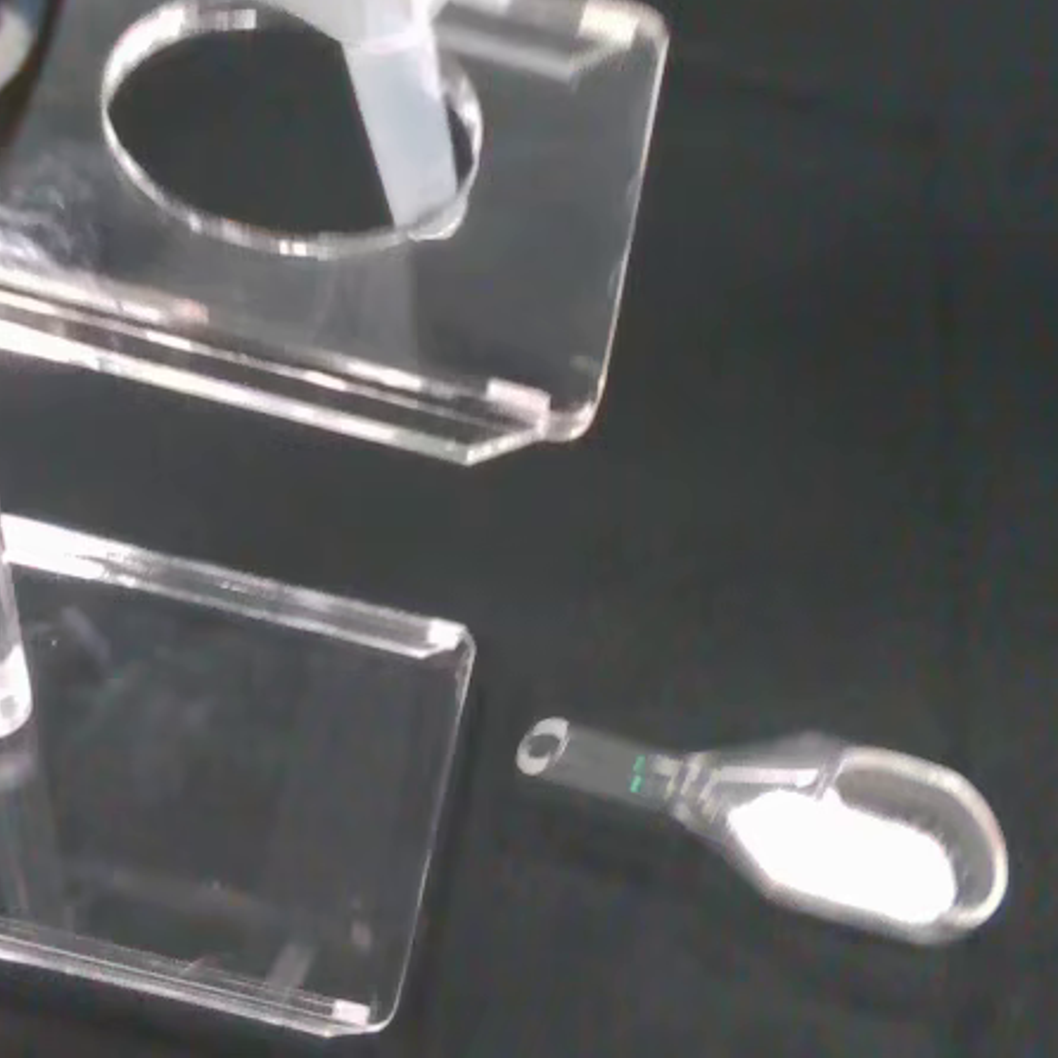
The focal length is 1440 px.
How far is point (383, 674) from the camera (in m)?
0.336
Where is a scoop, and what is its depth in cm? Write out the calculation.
Pixel: (869, 838)
Edge pixels: (523, 742), (1007, 876)
Size in pixels = √((1007 − 523)² + (876 − 742)²) = 502 px
Physical size ≈ 10.7 cm
Depth = focal length × physical size / size in pixels = 1440 × 10.7 / 502 = 30.7 cm
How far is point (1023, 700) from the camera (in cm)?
35.6
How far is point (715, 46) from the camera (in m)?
0.495
